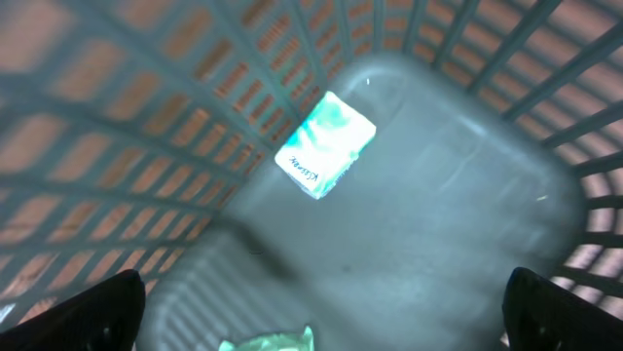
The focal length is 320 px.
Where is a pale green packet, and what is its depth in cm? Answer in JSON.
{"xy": [316, 155], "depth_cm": 25.7}
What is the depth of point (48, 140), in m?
0.12
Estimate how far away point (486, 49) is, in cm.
21.2
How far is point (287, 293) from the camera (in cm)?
27.4
